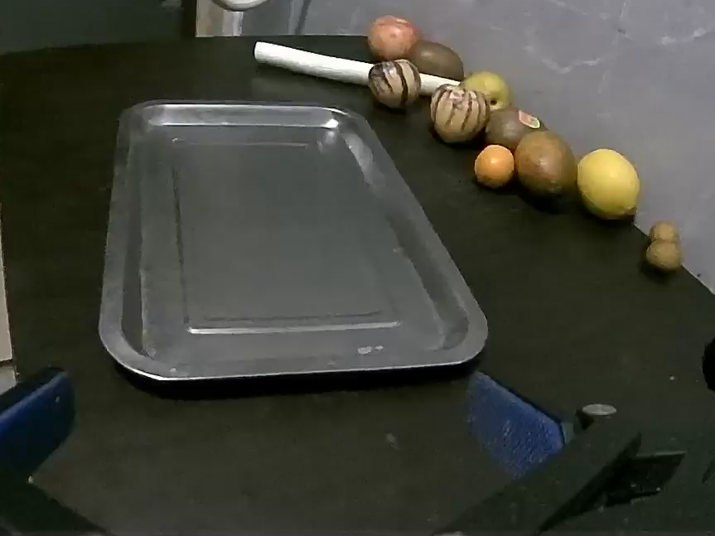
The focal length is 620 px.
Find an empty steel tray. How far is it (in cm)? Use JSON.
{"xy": [291, 239], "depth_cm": 40.0}
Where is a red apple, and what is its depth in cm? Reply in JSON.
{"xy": [392, 36], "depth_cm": 67.7}
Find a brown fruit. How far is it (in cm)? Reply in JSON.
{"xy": [545, 168], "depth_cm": 45.1}
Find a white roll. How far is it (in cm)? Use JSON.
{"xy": [316, 60], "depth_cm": 62.7}
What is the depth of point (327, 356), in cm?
29.7
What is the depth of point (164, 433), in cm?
26.4
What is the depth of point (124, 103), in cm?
54.3
